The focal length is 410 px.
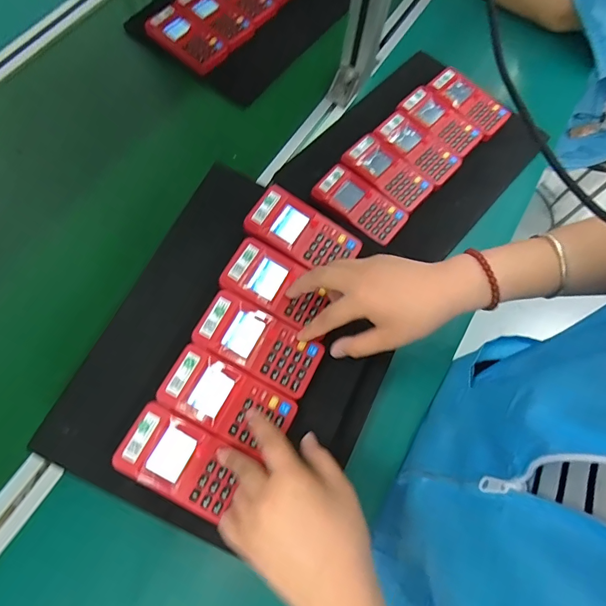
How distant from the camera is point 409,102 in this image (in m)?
0.59

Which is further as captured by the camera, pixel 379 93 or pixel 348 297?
pixel 379 93

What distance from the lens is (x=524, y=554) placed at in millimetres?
237

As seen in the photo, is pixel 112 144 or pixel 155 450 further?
pixel 112 144

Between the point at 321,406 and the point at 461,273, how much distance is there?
0.21 meters

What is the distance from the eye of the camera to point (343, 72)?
0.61 m

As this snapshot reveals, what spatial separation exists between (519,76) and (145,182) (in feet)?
2.38

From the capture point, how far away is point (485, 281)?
0.33 meters

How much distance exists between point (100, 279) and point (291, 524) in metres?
0.70

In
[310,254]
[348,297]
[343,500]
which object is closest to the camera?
[343,500]

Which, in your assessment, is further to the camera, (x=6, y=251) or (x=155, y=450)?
(x=6, y=251)

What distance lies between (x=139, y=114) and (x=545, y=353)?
725 millimetres

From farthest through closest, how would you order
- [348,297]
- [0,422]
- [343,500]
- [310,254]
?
[0,422] → [310,254] → [348,297] → [343,500]

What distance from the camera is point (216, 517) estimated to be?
0.35m

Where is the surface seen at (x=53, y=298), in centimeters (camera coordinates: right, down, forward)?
(-48.1, -0.8, 78.7)

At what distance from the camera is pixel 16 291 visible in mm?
756

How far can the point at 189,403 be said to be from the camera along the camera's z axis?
37.4cm

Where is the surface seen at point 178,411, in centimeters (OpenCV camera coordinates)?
(-11.2, 9.8, 37.0)

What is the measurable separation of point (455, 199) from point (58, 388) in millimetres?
769

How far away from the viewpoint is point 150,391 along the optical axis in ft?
1.52

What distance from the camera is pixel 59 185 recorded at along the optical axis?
0.75m

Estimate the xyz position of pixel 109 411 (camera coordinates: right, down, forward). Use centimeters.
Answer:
(-20.3, 11.4, 42.9)

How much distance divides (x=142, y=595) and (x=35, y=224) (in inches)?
25.82
